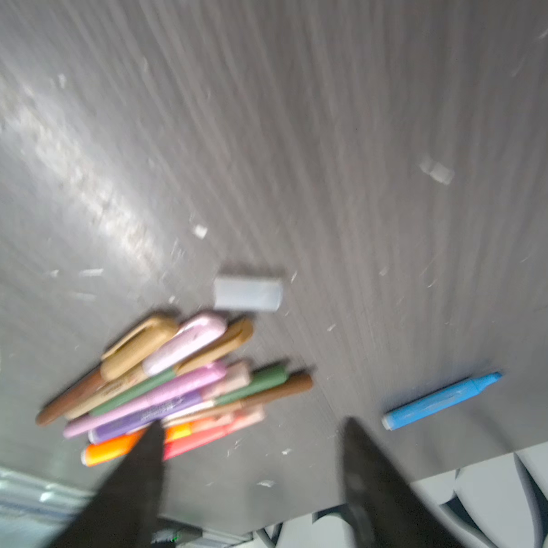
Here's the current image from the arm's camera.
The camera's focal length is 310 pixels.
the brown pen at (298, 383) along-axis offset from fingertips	11.2 cm
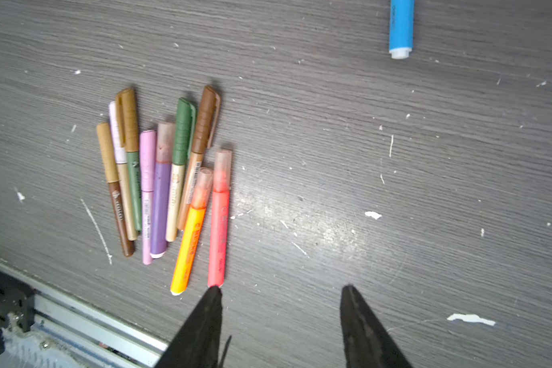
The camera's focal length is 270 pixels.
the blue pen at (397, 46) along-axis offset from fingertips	13.9 cm
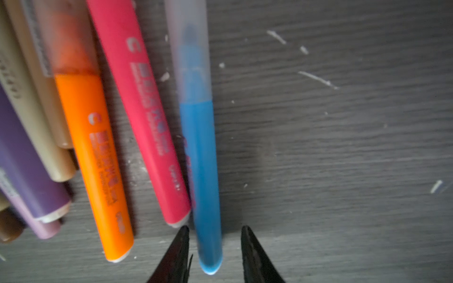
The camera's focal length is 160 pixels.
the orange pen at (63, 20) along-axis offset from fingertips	0.8 cm
